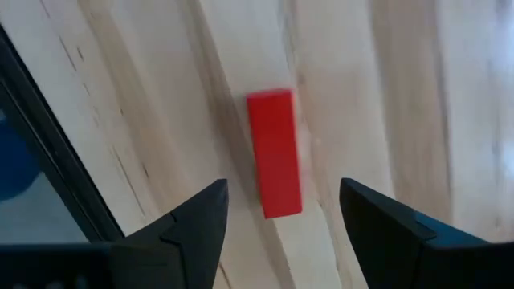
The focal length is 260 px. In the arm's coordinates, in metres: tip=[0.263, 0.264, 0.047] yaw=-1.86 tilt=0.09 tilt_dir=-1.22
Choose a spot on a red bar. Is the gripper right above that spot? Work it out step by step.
Red bar: at (274, 152)
Spot straight below the gripper: (275, 154)
Error right in the image ≈ -0.001 m
Error up in the image ≈ 0.002 m
Image right, in the arm's axes = (cos(yaw), sin(yaw)) = (cos(-1.86), sin(-1.86)) = (-0.285, -0.958)
Image up, in the arm's axes = (-sin(yaw), cos(yaw)) = (0.958, -0.285)
Move = error right × image right + error up × image up = -0.001 × (-0.285, -0.958) + 0.002 × (0.958, -0.285) = (0.002, 0.000) m
Target = tip + move = (0.263, 0.264) + (0.002, 0.000) = (0.265, 0.264) m
Distance to move = √(0.002² + 0.000²) = 0.002 m
Lined up (within 0.02 m)? 0.002 < 0.02, so yes
